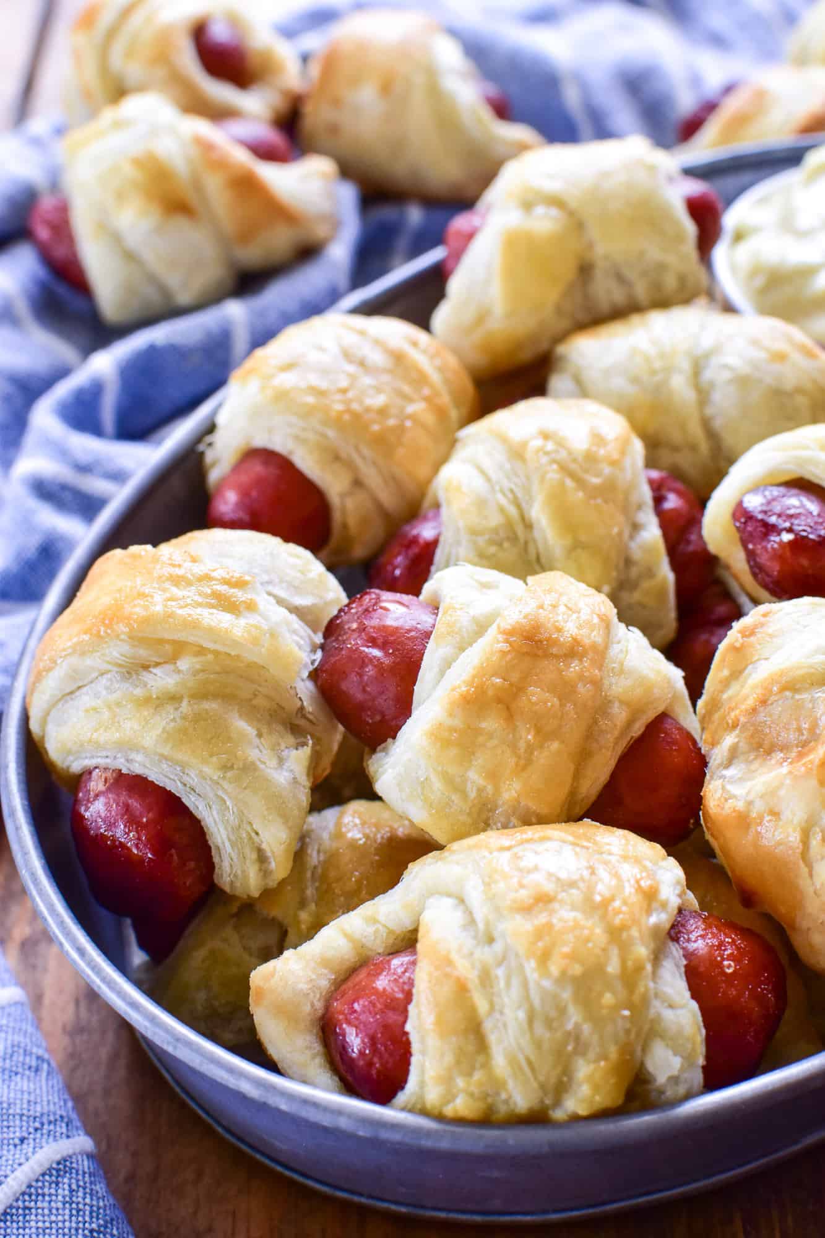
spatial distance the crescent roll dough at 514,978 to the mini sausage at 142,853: 5 centimetres
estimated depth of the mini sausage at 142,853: 20 centimetres
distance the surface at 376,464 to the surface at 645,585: 4 centimetres
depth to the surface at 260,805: 20 centimetres
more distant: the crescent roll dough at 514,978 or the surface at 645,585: The surface at 645,585
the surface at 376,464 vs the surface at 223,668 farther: The surface at 376,464
